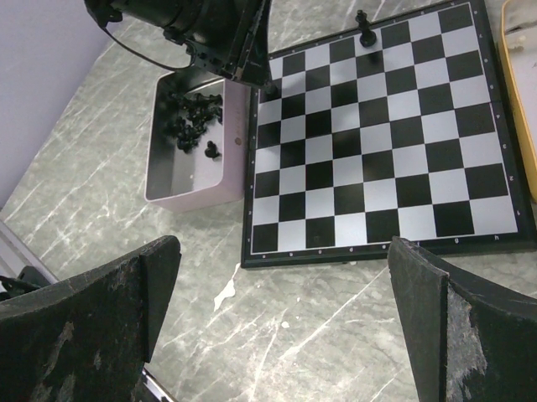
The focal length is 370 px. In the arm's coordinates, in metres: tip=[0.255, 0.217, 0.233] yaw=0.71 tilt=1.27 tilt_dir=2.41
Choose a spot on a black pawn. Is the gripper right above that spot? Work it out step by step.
Black pawn: pixel (367, 39)
Going straight down, the gripper lands at: (384, 300)
Error right in the picture ≈ 0.011 m, after correcting for the viewing angle (in raw pixels, the point is left of the landing spot)
Error up in the picture ≈ 0.289 m
Picture right, in the arm's axes = (cos(yaw), sin(yaw)) = (cos(0.71), sin(0.71)) = (0.758, 0.652)
Picture up, in the arm's axes = (-sin(yaw), cos(yaw)) = (-0.652, 0.758)
Move = error right * picture right + error up * picture up = 0.011 * (0.758, 0.652) + 0.289 * (-0.652, 0.758) = (-0.180, 0.226) m
Goal = tip + move = (0.255, 0.217) + (-0.180, 0.226) = (0.075, 0.443) m
Length of the move = sqrt((-0.180)^2 + 0.226^2) = 0.289 m
Lined up (within 0.02 m)? 0.289 >= 0.02, so no
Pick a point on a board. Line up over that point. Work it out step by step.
Board: pixel (385, 155)
Going straight down, the gripper lands at: (384, 300)
Error right in the picture ≈ 0.017 m
Error up in the picture ≈ 0.141 m
Picture right, in the arm's axes = (cos(yaw), sin(yaw)) = (cos(0.71), sin(0.71)) = (0.758, 0.652)
Picture up, in the arm's axes = (-sin(yaw), cos(yaw)) = (-0.652, 0.758)
Move = error right * picture right + error up * picture up = 0.017 * (0.758, 0.652) + 0.141 * (-0.652, 0.758) = (-0.079, 0.118) m
Goal = tip + move = (0.255, 0.217) + (-0.079, 0.118) = (0.176, 0.335) m
Length of the move = sqrt((-0.079)^2 + 0.118^2) = 0.142 m
Already lined up (within 0.02 m)? 0.142 >= 0.02, so no
